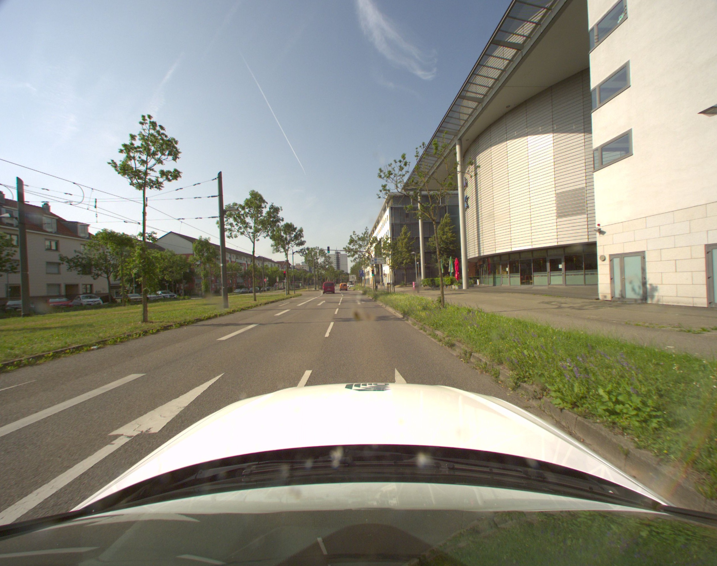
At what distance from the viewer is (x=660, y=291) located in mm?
10734

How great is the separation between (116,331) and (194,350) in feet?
13.4

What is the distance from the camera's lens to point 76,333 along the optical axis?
829 cm

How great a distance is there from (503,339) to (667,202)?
10855 millimetres

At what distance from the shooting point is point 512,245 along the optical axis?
80.4 ft

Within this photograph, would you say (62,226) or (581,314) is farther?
(62,226)

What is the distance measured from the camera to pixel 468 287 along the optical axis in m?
28.7

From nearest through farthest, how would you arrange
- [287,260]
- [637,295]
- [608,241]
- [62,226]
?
[637,295] → [608,241] → [287,260] → [62,226]

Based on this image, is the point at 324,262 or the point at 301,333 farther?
the point at 324,262

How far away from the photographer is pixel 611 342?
4958mm

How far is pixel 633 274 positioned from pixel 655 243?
1509 mm

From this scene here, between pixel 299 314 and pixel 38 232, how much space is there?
44.2 meters

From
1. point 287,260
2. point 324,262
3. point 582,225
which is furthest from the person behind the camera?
point 324,262

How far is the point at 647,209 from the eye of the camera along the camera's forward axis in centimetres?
1105

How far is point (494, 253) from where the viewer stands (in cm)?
2664

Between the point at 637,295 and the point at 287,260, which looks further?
the point at 287,260

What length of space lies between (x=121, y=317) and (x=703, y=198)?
2524 cm

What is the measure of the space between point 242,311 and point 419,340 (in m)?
12.9

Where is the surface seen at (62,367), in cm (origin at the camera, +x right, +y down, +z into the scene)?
(-591, 168, 526)

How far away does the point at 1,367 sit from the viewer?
5103 millimetres

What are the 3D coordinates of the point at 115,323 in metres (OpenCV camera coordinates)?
(-9.99, 1.68, 10.79)

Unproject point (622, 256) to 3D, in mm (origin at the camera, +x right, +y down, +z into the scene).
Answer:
(11723, -1099, 12151)

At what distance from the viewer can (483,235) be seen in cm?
2812
